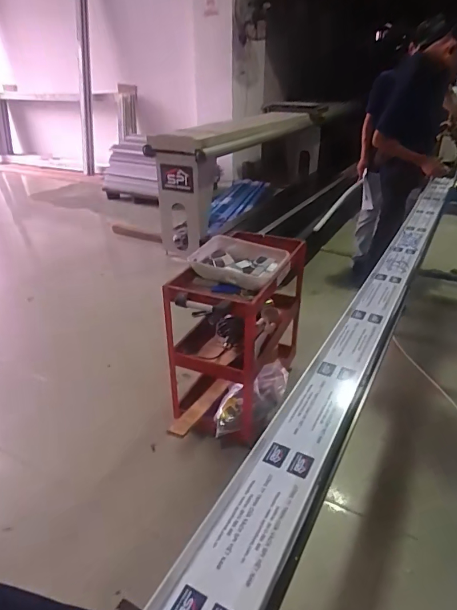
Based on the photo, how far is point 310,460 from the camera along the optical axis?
652mm

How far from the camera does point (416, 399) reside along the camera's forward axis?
6.588 ft

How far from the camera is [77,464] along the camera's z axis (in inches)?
74.73

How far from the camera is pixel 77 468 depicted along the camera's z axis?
6.166 ft

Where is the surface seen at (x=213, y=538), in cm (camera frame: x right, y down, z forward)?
(-1.9, 30.2, 54.5)

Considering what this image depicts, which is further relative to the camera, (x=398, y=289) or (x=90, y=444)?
(x=90, y=444)

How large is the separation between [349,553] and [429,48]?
7.687ft

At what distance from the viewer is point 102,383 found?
228.6cm

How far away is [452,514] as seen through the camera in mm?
1478

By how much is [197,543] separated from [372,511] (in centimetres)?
127.7

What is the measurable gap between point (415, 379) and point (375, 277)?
3.631ft

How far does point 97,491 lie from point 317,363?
1.344m

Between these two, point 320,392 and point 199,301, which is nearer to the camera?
point 320,392

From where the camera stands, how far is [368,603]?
1.306 m

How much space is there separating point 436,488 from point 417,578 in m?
0.378

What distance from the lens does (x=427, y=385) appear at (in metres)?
2.042

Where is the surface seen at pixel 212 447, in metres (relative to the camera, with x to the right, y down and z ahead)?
(-0.066, 0.593, 1.751)

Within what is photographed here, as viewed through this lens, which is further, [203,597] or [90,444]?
[90,444]

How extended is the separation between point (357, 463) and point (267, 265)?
83.9 cm

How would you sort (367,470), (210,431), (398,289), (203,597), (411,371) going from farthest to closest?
(411,371), (210,431), (367,470), (398,289), (203,597)

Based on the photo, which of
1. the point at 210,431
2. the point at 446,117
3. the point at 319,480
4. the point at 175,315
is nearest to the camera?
the point at 319,480

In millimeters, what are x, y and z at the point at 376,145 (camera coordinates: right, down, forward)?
(942, -1013, 2660)

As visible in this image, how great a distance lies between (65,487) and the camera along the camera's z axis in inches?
71.26
